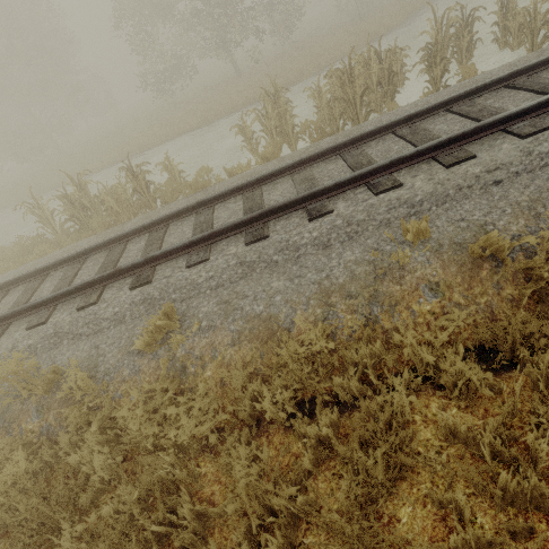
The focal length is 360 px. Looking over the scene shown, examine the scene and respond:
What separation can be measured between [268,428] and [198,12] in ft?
73.7

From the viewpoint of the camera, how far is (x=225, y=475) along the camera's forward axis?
3539mm

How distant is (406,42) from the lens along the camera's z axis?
16.4 metres

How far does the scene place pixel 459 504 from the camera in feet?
8.63

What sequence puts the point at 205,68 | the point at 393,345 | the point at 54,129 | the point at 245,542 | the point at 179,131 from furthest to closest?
the point at 205,68 > the point at 54,129 > the point at 179,131 > the point at 393,345 > the point at 245,542

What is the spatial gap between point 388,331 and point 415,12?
81.6ft

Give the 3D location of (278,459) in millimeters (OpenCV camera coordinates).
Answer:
(28, 1724, 3480)

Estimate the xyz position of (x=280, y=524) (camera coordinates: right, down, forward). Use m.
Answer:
(0.04, 1.86, 2.79)

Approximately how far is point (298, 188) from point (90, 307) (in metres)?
3.94

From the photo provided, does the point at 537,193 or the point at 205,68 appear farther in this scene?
the point at 205,68

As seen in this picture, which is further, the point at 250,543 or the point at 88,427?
the point at 88,427

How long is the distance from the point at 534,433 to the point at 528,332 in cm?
84

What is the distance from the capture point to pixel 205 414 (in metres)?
4.00

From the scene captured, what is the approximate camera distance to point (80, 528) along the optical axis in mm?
3219

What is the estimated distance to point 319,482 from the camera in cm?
320

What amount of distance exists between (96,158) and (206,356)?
22.7 m

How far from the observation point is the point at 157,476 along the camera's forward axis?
320 centimetres

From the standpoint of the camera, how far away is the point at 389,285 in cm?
405

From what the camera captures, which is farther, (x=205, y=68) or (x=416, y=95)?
(x=205, y=68)

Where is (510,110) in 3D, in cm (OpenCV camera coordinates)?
(328, -231, 515)

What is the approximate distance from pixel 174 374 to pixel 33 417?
80.0 inches

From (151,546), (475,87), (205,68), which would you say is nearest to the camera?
(151,546)

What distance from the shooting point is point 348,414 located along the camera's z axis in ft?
11.8
